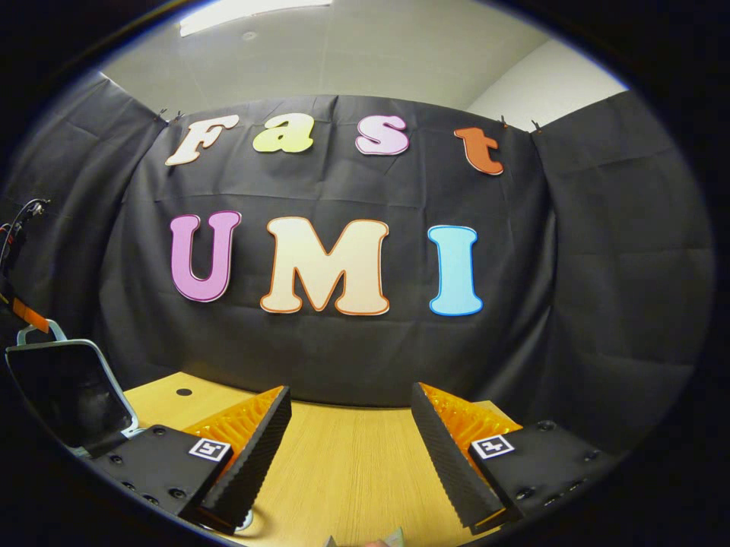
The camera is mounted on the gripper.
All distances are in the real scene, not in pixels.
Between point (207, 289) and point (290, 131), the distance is 71.3 cm.
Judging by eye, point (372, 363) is 65.6 cm from the camera.
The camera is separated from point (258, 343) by 64.0 cm.
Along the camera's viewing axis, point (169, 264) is 63.3 cm out.
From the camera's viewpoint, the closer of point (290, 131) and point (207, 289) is point (207, 289).
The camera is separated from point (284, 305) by 64.9 cm.
